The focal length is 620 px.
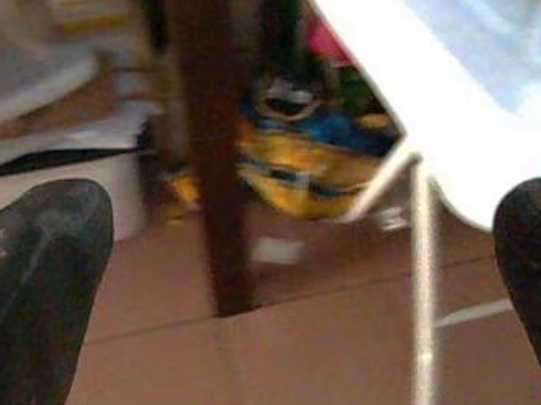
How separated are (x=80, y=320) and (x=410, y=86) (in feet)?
0.654

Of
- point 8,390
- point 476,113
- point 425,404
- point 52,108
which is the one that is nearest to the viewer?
point 8,390

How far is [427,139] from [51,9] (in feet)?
3.003

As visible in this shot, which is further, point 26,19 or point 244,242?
point 26,19

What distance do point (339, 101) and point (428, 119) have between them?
78.1 centimetres

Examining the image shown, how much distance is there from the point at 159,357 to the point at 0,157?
36.4 cm

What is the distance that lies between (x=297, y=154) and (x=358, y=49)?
0.613 meters

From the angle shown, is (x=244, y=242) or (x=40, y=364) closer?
(x=40, y=364)

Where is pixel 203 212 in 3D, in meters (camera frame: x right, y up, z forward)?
(-0.086, -0.012, 0.798)

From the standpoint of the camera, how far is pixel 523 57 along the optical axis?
22.0cm

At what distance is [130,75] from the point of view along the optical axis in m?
0.978

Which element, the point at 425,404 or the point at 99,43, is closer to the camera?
the point at 425,404

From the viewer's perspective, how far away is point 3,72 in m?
0.943

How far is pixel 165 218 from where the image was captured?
109.2 cm

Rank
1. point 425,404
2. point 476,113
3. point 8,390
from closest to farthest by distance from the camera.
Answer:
1. point 8,390
2. point 476,113
3. point 425,404

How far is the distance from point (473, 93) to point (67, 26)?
0.934m

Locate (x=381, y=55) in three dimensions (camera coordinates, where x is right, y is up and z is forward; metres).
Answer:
(0.050, 0.066, 0.279)

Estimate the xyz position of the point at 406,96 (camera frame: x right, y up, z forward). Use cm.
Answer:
(5.7, 4.4, 26.1)

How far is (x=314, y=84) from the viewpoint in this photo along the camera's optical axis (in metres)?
1.063

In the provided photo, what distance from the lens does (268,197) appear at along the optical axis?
95.6 centimetres

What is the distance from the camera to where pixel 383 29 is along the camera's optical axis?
0.272 metres

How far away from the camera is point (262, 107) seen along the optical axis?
0.971 meters

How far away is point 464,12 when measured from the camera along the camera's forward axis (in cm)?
24.5
